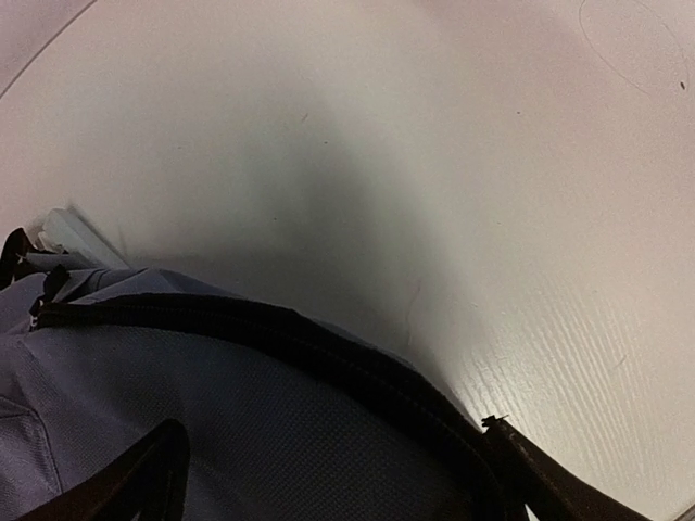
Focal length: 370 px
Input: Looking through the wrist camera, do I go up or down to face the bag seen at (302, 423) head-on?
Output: The gripper should go up.
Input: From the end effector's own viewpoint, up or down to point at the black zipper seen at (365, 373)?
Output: Up, in its own frame.
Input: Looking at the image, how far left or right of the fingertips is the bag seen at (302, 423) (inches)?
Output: For the bag seen at (302, 423): 0.4 inches to the left.
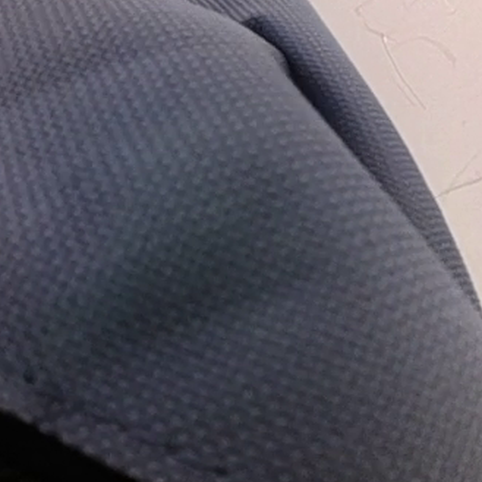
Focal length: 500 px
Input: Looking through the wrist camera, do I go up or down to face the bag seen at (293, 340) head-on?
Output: The gripper should go up.
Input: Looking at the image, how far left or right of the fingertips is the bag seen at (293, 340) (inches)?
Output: For the bag seen at (293, 340): 0.3 inches to the right.
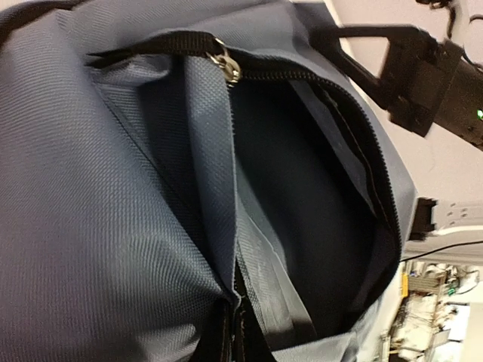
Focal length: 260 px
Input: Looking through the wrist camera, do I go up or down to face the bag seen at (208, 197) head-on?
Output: The gripper should go up.
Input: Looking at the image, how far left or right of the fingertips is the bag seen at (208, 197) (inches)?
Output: For the bag seen at (208, 197): 0.4 inches to the left.
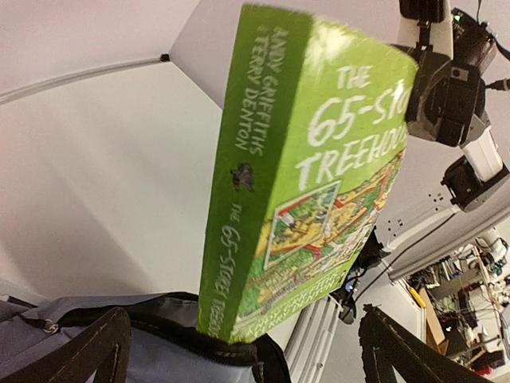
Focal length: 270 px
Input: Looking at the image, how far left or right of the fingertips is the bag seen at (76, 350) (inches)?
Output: For the bag seen at (76, 350): 1.9 inches to the left.
